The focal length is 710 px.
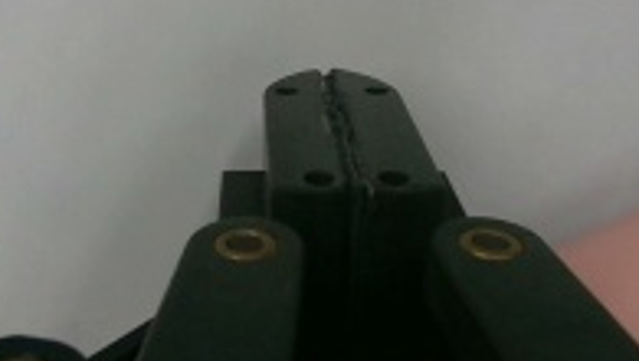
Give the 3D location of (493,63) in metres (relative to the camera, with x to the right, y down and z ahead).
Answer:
(0.027, -0.018, 0.113)

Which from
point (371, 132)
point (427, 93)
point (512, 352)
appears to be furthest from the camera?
point (427, 93)

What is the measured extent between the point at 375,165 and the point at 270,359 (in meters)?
0.031

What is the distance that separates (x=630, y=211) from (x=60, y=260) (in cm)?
8.9

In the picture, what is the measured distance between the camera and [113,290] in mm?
113

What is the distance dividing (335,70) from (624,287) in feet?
0.178

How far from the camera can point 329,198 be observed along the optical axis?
8.2 centimetres

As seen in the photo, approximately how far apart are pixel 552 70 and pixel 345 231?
49 mm

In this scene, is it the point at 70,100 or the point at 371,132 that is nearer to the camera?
the point at 371,132

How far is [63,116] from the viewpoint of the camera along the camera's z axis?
4.70 inches

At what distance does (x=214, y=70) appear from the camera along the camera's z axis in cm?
11.8

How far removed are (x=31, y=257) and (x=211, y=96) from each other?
40 millimetres

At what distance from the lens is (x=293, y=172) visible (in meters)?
0.085

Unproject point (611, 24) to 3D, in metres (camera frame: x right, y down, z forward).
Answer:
(0.045, -0.024, 0.112)

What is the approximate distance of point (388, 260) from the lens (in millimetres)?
84

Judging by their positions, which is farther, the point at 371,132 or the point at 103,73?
the point at 103,73

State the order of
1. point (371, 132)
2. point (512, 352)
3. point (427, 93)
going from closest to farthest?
1. point (512, 352)
2. point (371, 132)
3. point (427, 93)

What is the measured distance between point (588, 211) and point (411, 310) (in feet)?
0.127

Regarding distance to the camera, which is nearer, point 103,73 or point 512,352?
point 512,352

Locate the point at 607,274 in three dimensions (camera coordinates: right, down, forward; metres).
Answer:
(0.037, 0.012, 0.094)

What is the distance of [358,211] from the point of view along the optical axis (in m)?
0.083

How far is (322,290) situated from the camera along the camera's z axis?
85mm

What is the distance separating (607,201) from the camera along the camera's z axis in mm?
108
